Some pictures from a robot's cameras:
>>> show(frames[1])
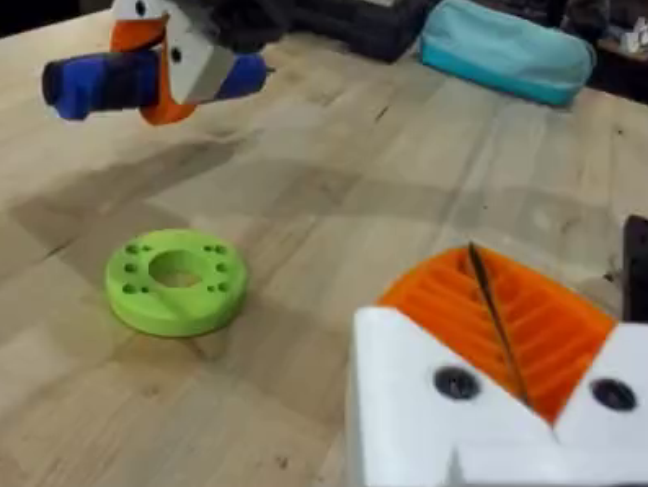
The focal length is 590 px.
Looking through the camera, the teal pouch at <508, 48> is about 80.2cm away.
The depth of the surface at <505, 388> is 12.2cm.
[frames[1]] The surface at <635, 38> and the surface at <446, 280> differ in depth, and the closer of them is the surface at <446, 280>.
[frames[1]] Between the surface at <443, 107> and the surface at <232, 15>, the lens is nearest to the surface at <232, 15>.
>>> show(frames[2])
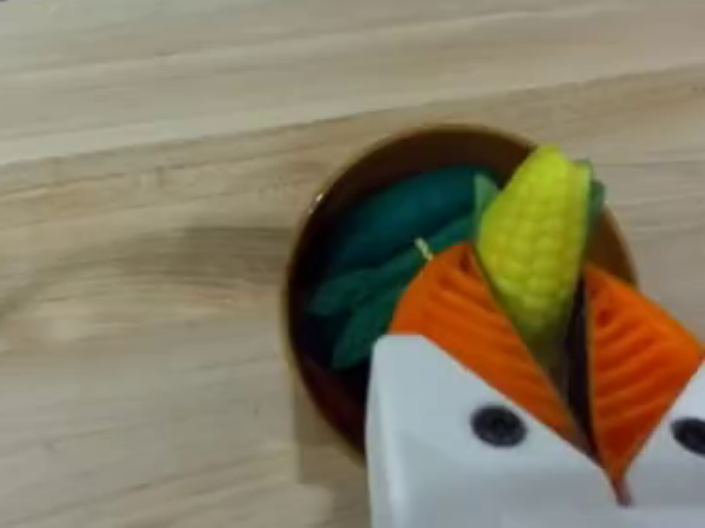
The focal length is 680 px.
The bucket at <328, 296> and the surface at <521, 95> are 17.6cm apart.
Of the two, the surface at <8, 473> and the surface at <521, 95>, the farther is the surface at <521, 95>.
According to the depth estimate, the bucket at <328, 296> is 29.9cm from the camera.
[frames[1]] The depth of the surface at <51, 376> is 32.7cm.
